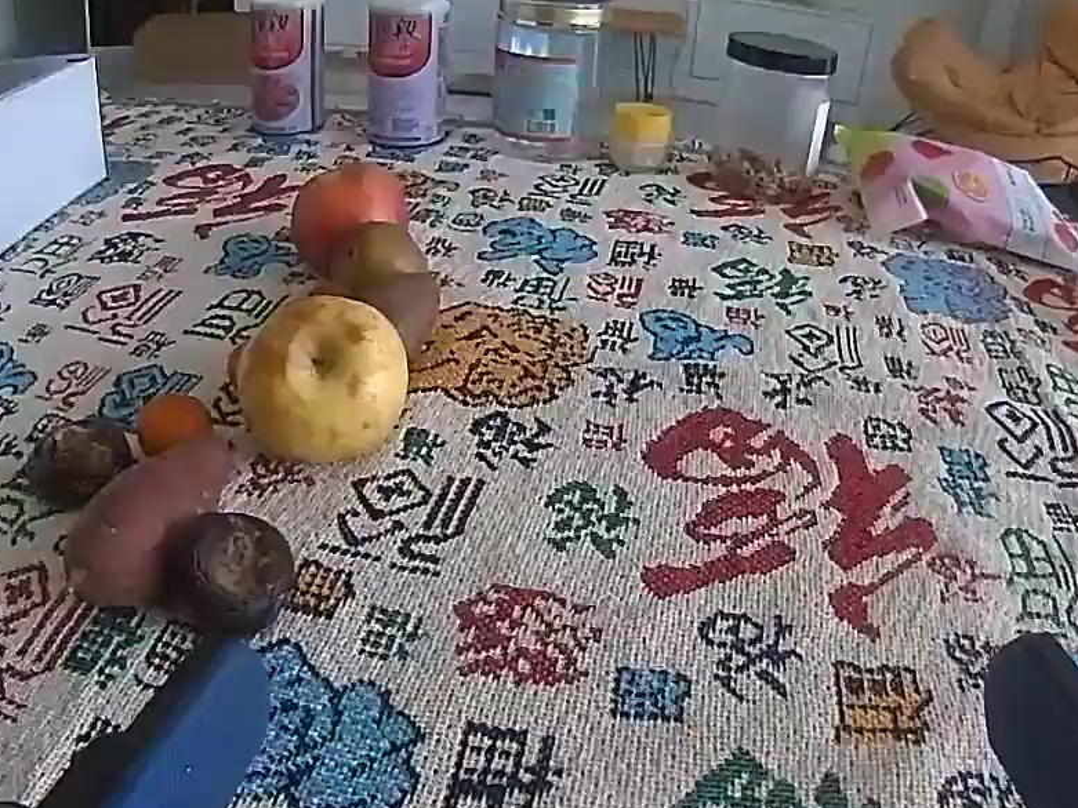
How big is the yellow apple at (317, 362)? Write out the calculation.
Real size ≈ 6.1 cm
Opposite edges: (317, 295), (317, 461)
Size in pixels = 461 - 295 = 166 px
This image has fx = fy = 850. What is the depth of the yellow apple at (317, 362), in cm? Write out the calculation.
Depth = focal length × real size / size in pixels = 850 × 6.1 / 166 = 31.2 cm
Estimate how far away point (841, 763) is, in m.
0.232
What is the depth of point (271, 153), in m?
0.608
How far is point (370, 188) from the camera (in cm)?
43.1
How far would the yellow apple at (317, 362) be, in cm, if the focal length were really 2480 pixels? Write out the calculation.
Depth = focal length × real size / size in pixels = 2480 × 6.1 / 166 = 91.1 cm
